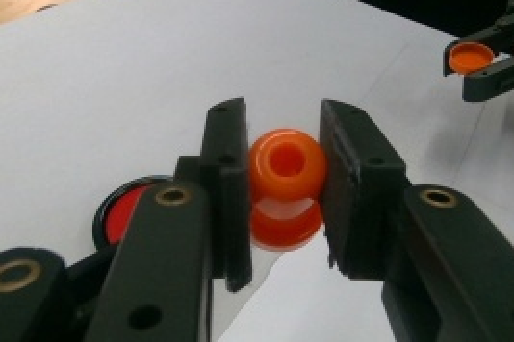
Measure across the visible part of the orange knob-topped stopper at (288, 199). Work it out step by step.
True size ≈ 3.0 cm
Opposite edges: (286, 129), (290, 248)
Apparent size = √((290 − 286)² + (248 − 129)²) = 119 px
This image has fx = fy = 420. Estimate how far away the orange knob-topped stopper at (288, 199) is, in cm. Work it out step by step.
Depth = focal length × true size ÷ apparent size = 420 × 3.0 ÷ 119 = 10.6 cm
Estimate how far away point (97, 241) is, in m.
0.213
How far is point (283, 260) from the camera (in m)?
0.236
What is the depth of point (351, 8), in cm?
48.7
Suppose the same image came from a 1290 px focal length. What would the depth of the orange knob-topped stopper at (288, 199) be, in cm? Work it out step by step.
Depth = focal length × true size ÷ apparent size = 1290 × 3.0 ÷ 119 = 32.5 cm
